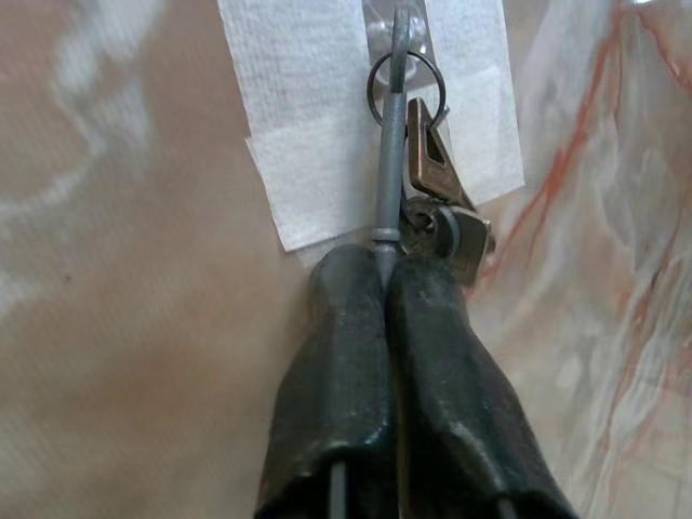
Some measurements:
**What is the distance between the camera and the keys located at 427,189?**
10.6 centimeters

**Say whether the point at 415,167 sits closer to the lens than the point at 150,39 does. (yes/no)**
no

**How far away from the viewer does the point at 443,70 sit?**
11.7 centimeters

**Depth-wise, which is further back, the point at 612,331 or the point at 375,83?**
the point at 612,331

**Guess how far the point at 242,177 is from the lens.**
9.4 centimeters

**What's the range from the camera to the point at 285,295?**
10.6 centimeters

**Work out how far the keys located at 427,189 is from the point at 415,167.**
0.7 centimeters

